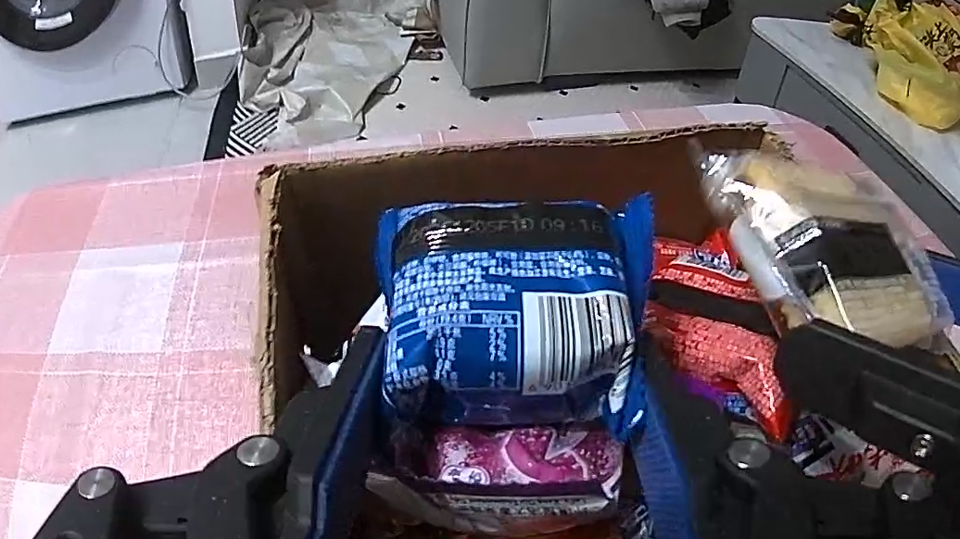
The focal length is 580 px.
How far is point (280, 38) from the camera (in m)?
1.77
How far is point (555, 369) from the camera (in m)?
0.10
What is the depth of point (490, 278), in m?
0.11
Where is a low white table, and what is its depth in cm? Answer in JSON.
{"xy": [940, 169], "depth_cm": 81.5}
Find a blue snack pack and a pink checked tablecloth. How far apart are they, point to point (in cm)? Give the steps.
Blue snack pack: pixel (506, 310), depth: about 10.5 cm
Pink checked tablecloth: pixel (59, 318), depth: about 30.7 cm
Offset in the image plane: about 32.0 cm
Depth offset = 30.7 - 10.5 = 20.2 cm
Straight-line distance = sqrt(offset in the image plane^2 + depth offset^2) = sqrt(32.0^2 + 20.2^2) = 37.8 cm
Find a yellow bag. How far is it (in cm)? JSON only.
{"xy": [922, 49], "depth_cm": 88.3}
